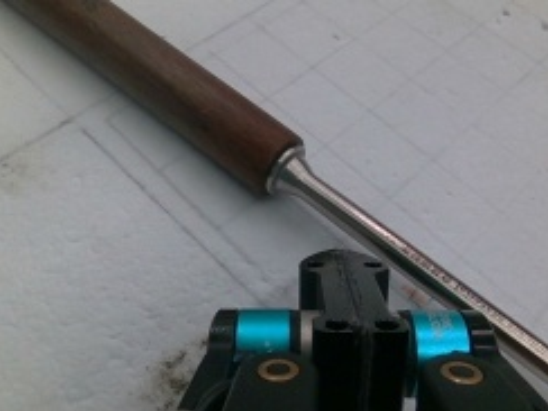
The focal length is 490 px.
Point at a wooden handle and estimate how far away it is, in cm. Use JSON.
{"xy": [243, 140], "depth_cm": 11.9}
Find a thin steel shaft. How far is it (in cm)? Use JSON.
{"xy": [293, 180], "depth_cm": 12.1}
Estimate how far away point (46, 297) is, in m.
0.110
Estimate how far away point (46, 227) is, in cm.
11.8
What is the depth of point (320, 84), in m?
0.146
